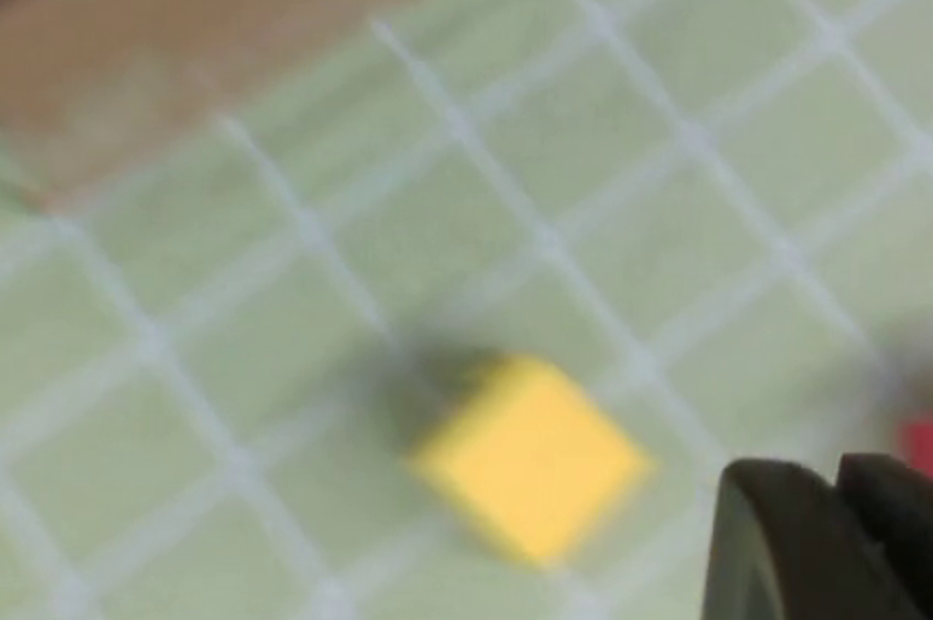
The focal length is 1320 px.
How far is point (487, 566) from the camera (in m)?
0.329
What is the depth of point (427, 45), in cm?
36.0
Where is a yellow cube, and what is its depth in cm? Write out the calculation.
Position in the image: (529, 456)
Opposite edges: (466, 399), (599, 524)
Span in the image = √((599 − 466)² + (524 − 399)²) = 183 px
True span ≈ 4.0 cm
Depth = focal length × true span / span in the image = 1320 × 4.0 / 183 = 28.9 cm
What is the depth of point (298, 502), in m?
0.329
